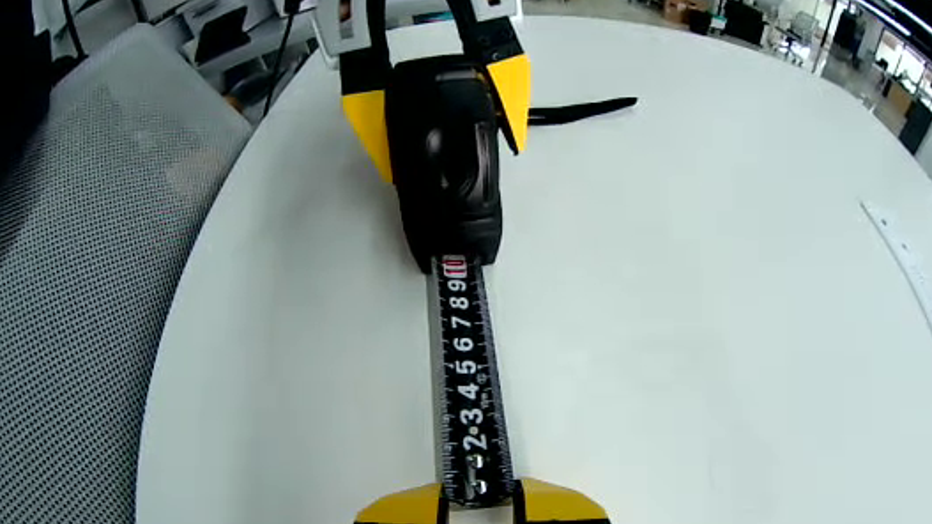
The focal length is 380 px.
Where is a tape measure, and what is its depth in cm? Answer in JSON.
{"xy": [474, 455], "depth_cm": 12.2}
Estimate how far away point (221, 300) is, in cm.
17.7
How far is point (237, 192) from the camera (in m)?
0.230
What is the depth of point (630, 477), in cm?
12.4
